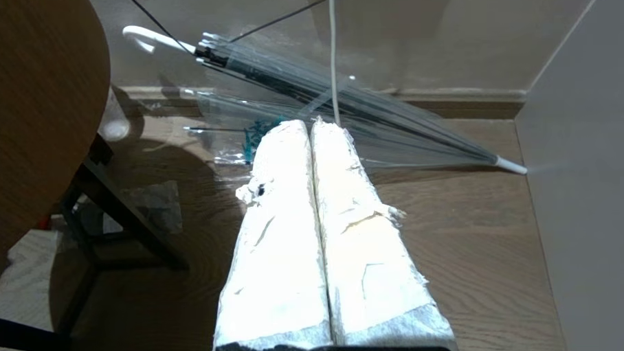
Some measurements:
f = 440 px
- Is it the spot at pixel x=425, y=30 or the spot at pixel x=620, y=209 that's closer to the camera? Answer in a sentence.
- Comparing how far the spot at pixel x=425, y=30 and the spot at pixel x=620, y=209 are from the camera, the nearer is the spot at pixel x=620, y=209.
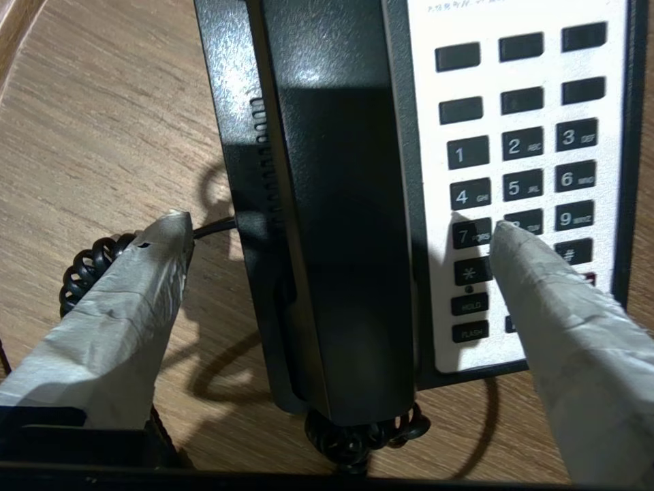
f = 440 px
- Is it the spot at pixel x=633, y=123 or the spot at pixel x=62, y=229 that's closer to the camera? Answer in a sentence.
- Comparing how far the spot at pixel x=633, y=123 and the spot at pixel x=62, y=229 are from the camera, the nearer is the spot at pixel x=633, y=123.
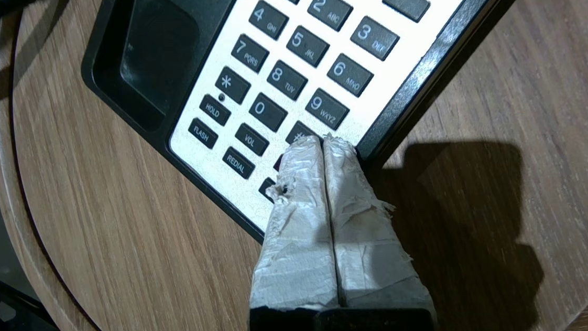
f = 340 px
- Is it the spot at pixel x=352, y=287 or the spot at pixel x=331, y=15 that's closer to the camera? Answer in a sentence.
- Comparing how far the spot at pixel x=352, y=287 and the spot at pixel x=331, y=15 are from the camera, the nearer is the spot at pixel x=352, y=287.
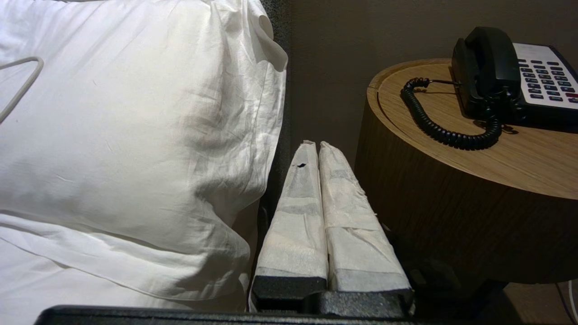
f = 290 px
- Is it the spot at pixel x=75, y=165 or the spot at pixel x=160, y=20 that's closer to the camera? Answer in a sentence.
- Comparing how far the spot at pixel x=75, y=165 and the spot at pixel x=160, y=20 are from the camera, the nearer is the spot at pixel x=75, y=165.
